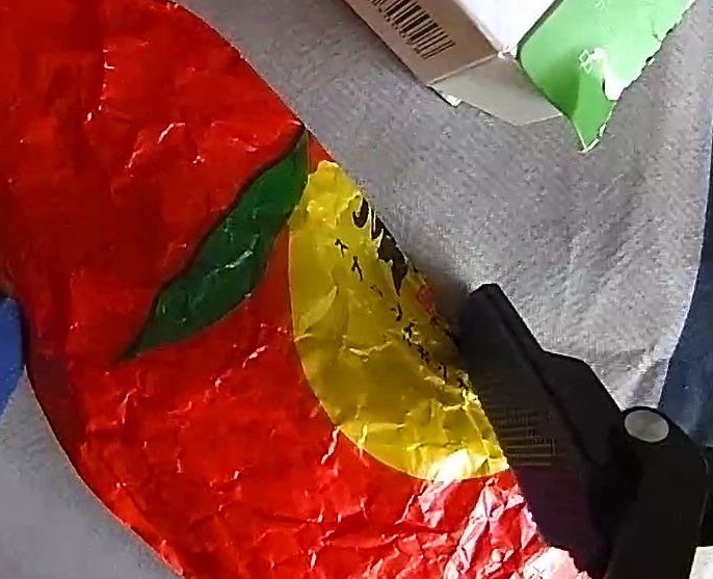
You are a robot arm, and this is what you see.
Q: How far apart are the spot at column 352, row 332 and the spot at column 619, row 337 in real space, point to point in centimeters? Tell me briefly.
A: Estimated: 5.9 cm.
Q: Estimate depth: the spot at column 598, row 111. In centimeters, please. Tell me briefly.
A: 9.7 cm.
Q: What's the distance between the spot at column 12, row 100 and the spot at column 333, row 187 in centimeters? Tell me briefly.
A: That's roughly 5.8 cm.
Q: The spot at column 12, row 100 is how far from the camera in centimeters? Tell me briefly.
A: 9.6 cm or so.
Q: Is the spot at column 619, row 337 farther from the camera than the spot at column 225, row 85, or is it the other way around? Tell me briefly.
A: Looks like the spot at column 619, row 337.
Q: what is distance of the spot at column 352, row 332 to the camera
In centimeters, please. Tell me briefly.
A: It's 10.4 cm away.
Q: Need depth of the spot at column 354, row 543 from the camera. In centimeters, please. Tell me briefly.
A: Around 10.7 cm.
